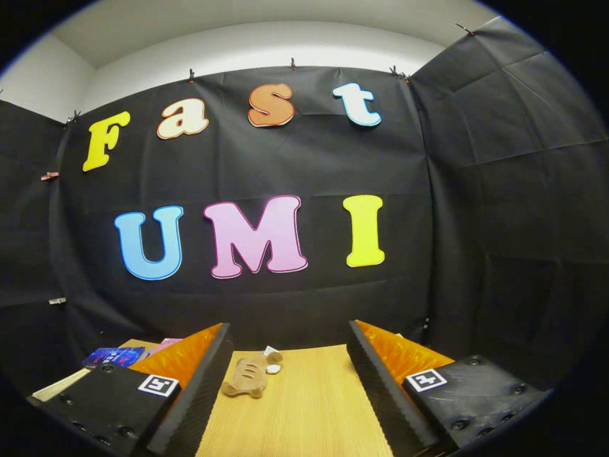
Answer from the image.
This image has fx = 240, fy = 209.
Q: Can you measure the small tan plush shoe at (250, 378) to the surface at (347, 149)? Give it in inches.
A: Roughly 40.9 inches in a straight line.
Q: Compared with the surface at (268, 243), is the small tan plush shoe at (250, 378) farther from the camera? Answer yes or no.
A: No
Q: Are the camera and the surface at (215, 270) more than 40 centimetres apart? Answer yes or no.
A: Yes
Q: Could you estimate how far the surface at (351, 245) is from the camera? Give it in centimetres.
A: 92.5 centimetres.
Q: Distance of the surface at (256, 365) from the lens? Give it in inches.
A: Close to 22.5 inches.
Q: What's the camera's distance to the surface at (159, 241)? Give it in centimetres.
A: Depth: 81.5 centimetres.
